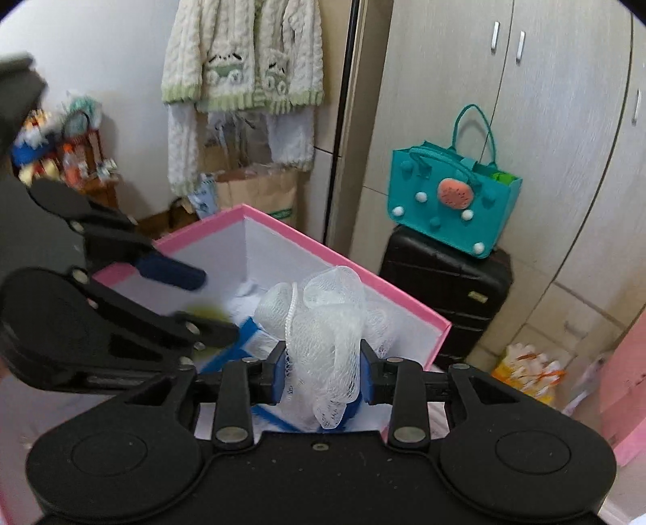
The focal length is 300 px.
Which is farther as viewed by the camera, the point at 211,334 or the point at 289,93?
the point at 289,93

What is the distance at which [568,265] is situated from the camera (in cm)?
65.5

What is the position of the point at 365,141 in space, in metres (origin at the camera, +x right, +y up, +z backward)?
(0.168, 0.519, -1.019)

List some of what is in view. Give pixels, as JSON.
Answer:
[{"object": "white mesh sponge", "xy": [323, 323]}]

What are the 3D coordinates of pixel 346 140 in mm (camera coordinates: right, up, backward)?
(99, 541, -1061)

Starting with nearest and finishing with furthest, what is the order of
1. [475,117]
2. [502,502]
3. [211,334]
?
[502,502], [211,334], [475,117]

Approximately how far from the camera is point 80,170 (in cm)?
81.8

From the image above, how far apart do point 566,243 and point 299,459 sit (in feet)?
3.029

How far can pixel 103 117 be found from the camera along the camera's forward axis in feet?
3.090

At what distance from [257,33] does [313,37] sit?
19.2 centimetres

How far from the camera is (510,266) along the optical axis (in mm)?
714

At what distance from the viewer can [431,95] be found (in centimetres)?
68.9

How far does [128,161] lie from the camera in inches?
45.82

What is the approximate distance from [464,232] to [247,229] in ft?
1.865

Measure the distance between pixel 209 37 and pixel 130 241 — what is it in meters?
0.860

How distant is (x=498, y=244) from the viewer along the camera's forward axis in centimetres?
78.2

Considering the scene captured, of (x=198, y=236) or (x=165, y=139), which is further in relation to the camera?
(x=165, y=139)

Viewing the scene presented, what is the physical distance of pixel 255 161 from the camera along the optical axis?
1396 millimetres
